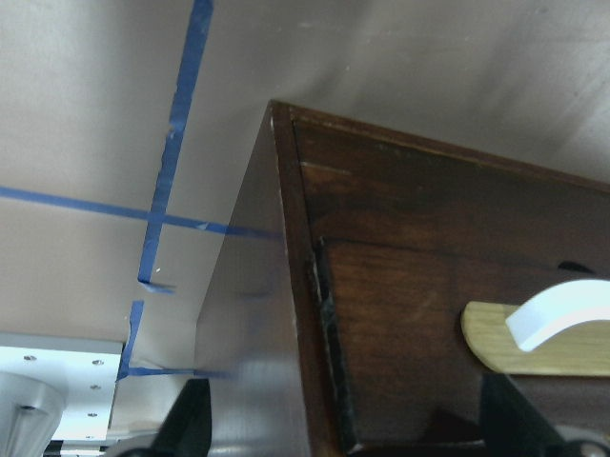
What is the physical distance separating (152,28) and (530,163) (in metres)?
0.266

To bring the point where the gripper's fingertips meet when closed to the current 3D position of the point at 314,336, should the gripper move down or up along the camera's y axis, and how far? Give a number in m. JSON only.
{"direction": "up", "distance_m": 0.022}

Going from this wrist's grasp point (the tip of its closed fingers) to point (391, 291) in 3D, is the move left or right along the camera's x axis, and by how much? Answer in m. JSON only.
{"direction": "right", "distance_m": 0.020}

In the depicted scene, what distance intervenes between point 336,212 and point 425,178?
6.9cm

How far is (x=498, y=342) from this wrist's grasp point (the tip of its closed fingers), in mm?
64

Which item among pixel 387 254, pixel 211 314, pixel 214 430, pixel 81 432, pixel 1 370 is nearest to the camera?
pixel 387 254

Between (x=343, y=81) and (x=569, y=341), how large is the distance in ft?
0.560

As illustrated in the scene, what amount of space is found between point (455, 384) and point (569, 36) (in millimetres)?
213

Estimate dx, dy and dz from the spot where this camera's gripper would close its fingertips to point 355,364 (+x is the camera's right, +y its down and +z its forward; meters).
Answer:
(0.004, -0.014, -0.016)

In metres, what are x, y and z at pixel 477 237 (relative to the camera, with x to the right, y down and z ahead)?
(0.082, 0.005, 0.216)

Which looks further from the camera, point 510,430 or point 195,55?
point 195,55

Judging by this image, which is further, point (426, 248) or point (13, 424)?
point (13, 424)

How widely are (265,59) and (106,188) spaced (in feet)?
0.449

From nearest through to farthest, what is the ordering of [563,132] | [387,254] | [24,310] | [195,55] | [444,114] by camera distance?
1. [387,254]
2. [195,55]
3. [444,114]
4. [563,132]
5. [24,310]

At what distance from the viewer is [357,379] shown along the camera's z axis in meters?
0.141

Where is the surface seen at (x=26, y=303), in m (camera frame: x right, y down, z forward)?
(-0.236, 0.063, 0.367)

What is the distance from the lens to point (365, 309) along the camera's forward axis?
162 mm

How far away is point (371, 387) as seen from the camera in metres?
0.141

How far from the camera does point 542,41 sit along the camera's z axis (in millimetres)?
249

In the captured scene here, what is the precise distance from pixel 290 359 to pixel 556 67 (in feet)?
0.781

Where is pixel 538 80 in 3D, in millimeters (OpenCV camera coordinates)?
(141, -90, 269)

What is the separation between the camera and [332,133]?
0.237 meters

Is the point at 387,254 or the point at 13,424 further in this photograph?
the point at 13,424

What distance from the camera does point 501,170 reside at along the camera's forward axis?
27.3 centimetres

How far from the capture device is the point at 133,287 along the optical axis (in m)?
0.368

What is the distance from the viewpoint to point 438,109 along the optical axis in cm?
27.4

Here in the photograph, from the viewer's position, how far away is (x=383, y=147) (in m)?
0.245
